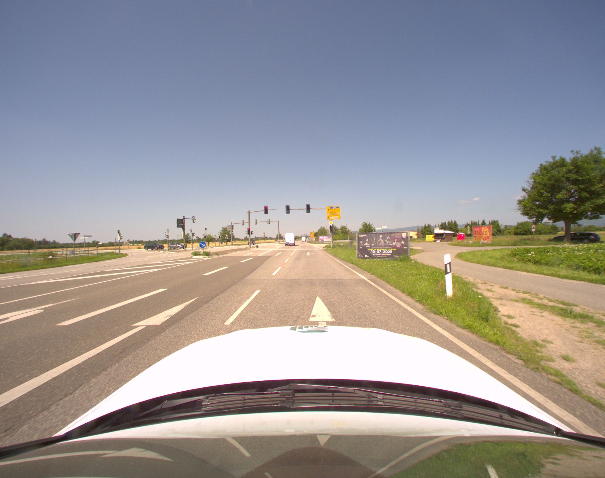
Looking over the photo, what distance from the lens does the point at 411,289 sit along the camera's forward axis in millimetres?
5959

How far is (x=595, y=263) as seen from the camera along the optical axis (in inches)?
368

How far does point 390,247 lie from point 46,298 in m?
15.5

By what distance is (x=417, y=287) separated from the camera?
6009 mm

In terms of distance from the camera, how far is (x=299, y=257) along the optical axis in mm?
19902

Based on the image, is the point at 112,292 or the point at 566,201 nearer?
the point at 112,292

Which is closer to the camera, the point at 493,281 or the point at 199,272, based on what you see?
the point at 493,281

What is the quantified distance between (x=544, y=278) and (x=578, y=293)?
301 cm

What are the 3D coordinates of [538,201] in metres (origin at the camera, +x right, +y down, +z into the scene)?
(31.48, -5.03, 30.42)

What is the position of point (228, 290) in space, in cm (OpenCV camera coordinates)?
(-230, 156, 725)

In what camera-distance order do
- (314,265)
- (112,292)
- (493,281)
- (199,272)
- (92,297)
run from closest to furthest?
(92,297) < (112,292) < (493,281) < (199,272) < (314,265)

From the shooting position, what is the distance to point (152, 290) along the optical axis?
24.0 feet

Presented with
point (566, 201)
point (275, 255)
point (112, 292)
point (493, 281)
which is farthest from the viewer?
point (566, 201)

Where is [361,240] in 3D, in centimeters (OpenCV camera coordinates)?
(418, 12, 1629)

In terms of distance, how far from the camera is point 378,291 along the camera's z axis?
6671 millimetres

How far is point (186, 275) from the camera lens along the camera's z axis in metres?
10.4

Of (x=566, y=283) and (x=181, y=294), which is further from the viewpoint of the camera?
(x=566, y=283)

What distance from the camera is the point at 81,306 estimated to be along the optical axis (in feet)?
18.5

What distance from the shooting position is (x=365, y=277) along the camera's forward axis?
8913 millimetres

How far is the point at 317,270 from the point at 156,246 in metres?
54.1

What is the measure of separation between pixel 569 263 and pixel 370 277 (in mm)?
9296

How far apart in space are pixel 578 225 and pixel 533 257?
3069 centimetres

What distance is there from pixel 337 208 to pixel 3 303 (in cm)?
3284
